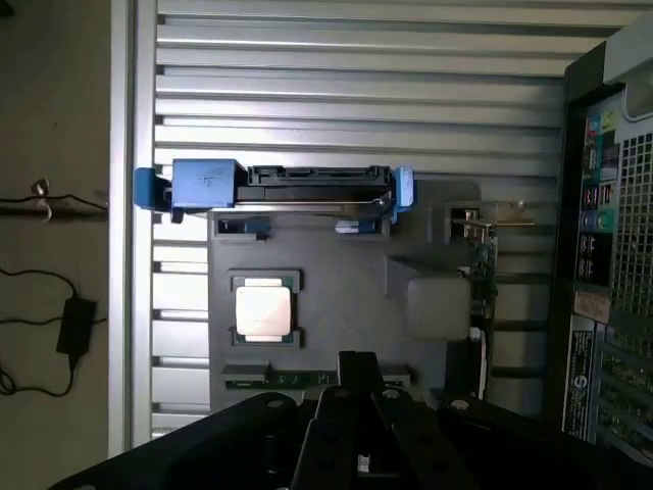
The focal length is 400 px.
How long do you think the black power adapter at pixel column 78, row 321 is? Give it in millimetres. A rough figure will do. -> 218
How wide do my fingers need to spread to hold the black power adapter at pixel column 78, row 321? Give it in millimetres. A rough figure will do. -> 93
